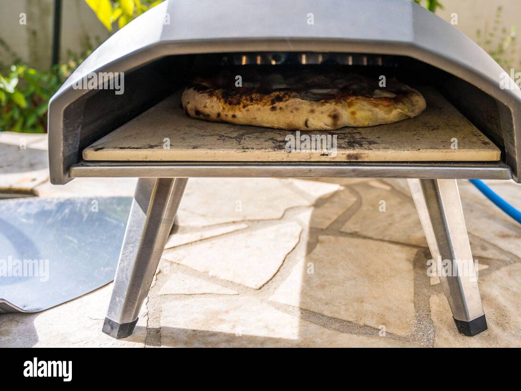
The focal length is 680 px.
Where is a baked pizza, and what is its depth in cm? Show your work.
Pixel: (301, 100)
Edges: (181, 98), (424, 101)
Span in pixels = √((424 - 181)² + (101 - 98)²) = 243 px
Real span ≈ 23.9 cm
Depth = focal length · real span / span in pixels = 680 · 23.9 / 243 = 66.9 cm
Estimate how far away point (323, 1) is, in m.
0.542
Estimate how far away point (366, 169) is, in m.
0.566
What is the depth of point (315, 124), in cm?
63.9
